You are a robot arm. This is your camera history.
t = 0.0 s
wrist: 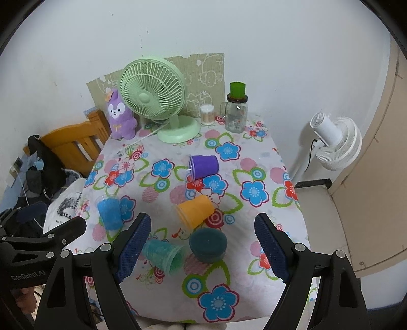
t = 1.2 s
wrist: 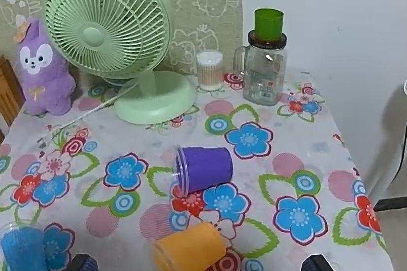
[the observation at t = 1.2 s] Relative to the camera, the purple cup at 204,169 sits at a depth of 42.4cm.
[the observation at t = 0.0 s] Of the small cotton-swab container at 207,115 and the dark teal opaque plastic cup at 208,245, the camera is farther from the small cotton-swab container.
